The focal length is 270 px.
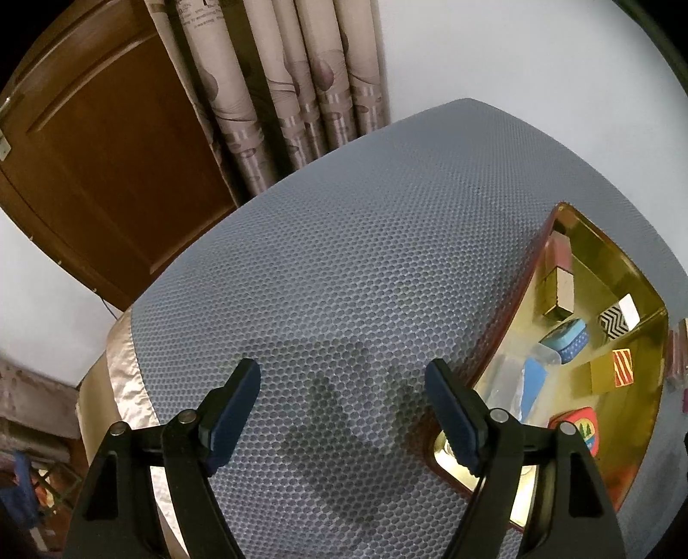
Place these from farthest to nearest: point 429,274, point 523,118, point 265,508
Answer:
point 523,118, point 429,274, point 265,508

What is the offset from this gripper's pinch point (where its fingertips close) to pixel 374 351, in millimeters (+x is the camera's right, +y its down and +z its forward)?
(23, 8, 49)

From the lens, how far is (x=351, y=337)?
186mm

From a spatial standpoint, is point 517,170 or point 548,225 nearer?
point 548,225

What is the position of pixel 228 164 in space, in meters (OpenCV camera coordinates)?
(-0.260, -0.283, 0.513)

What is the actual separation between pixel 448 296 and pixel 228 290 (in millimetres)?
183

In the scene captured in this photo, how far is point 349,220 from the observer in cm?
23.8

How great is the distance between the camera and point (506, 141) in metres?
0.279

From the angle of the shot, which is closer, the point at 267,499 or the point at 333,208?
the point at 267,499

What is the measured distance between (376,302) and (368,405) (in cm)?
7.5

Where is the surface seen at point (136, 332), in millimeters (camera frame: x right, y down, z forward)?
(-200, 41, 197)

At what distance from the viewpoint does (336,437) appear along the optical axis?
154 mm

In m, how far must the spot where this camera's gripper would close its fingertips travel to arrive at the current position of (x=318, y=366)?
0.054

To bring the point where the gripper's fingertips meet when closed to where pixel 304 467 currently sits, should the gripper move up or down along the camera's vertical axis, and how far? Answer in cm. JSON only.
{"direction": "down", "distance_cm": 8.3}

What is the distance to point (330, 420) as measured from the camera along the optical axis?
16.0 cm

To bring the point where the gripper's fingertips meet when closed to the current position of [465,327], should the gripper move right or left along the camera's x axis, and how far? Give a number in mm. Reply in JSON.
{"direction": "right", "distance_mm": 88}

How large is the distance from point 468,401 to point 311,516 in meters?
0.139

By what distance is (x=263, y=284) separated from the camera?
0.216m

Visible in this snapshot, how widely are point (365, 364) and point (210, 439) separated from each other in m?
0.126

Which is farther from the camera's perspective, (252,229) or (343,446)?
(252,229)

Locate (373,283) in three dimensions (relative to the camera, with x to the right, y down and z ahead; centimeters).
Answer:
(2.4, -0.5, 20.3)

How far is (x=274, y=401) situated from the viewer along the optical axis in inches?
6.75

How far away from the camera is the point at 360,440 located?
0.495 ft

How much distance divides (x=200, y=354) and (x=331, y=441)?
12.6 cm

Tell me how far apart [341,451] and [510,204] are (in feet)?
0.882

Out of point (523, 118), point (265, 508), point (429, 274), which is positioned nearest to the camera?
point (265, 508)

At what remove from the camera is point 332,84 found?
460 millimetres
